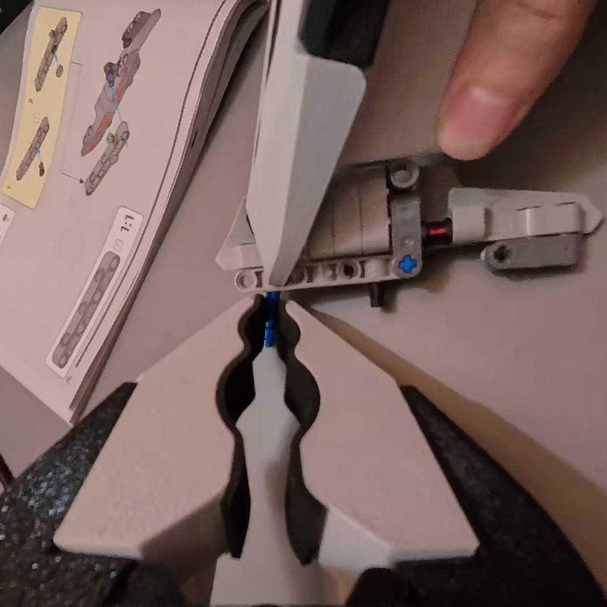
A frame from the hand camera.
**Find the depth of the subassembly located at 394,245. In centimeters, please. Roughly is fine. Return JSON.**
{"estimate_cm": 13}

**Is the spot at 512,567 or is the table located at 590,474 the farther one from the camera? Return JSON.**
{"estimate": "table located at 590,474"}

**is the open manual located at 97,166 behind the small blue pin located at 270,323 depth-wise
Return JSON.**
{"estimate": true}

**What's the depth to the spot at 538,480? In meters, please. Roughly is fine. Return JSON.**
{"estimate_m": 0.12}

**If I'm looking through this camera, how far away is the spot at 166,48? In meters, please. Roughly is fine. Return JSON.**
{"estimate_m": 0.19}

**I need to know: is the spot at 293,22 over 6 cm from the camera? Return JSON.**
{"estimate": true}

